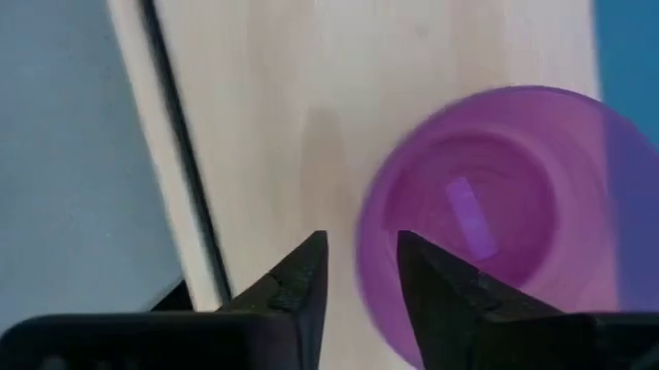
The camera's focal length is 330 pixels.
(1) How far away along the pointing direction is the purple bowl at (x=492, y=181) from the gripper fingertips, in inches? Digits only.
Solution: 2.4
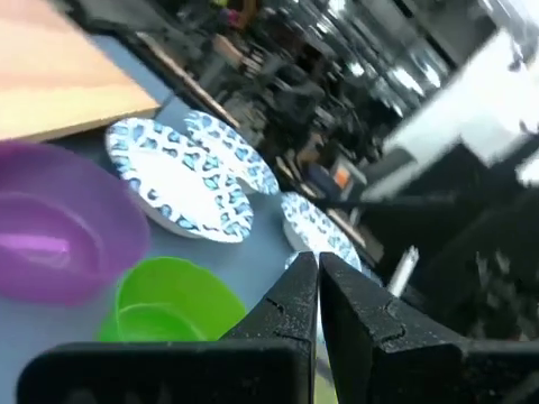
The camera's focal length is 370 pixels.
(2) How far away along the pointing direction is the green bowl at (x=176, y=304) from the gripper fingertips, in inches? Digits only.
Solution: 5.9
